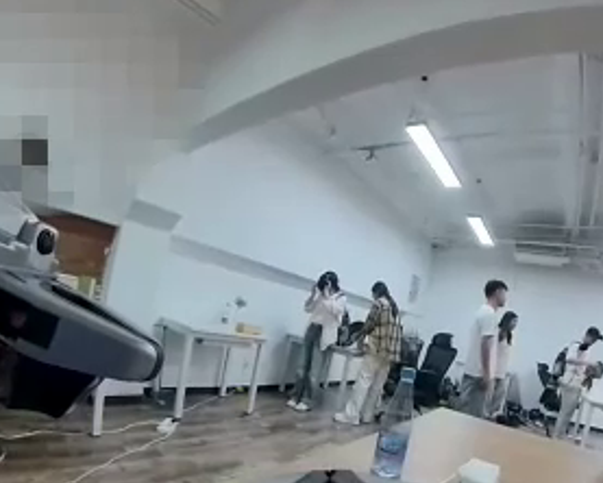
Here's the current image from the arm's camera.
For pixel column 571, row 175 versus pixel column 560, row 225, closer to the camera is pixel column 571, row 175.
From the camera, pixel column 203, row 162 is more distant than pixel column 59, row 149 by 2.7 ft.
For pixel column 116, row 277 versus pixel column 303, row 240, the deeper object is pixel column 303, row 240.
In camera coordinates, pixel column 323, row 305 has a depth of 11.3 ft.
